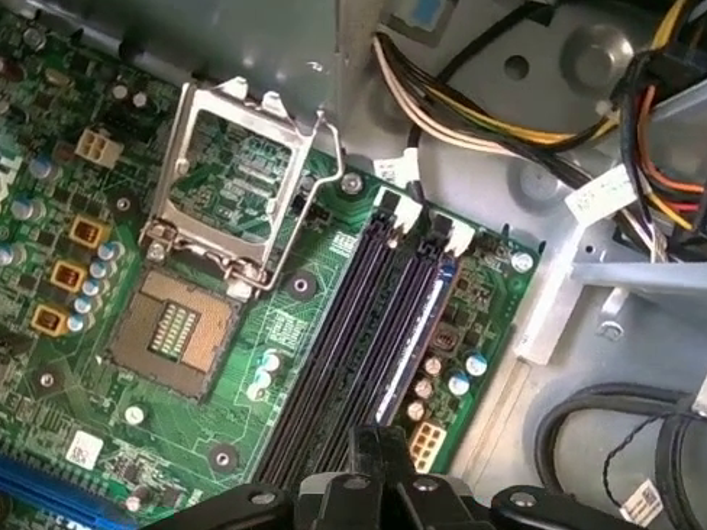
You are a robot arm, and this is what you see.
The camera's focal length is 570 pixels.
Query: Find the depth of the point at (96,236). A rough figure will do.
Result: Around 21 centimeters
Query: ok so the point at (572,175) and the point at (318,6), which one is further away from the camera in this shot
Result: The point at (572,175)
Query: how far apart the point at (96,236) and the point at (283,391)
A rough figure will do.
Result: Around 9 centimeters
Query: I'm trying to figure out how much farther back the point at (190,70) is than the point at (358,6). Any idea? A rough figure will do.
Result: Around 8 centimeters
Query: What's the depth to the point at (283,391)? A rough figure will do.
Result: Around 22 centimeters
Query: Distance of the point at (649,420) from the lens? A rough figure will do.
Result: Around 23 centimeters
